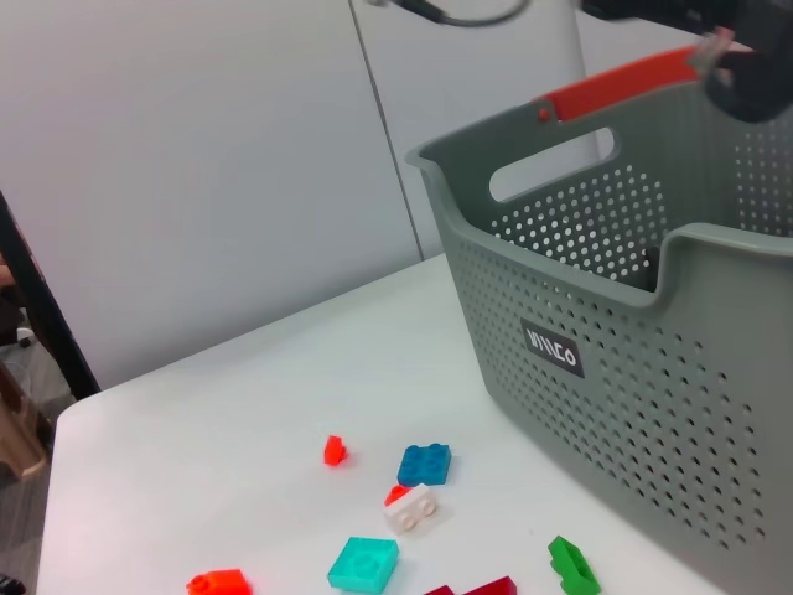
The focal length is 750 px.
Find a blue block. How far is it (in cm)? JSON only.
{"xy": [425, 464], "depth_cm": 50.1}
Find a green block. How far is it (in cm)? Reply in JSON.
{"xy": [568, 563], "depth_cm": 38.8}
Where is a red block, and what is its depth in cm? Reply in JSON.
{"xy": [335, 449], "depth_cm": 54.5}
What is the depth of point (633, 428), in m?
0.363
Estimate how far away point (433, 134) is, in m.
0.850
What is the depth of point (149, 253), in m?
0.796
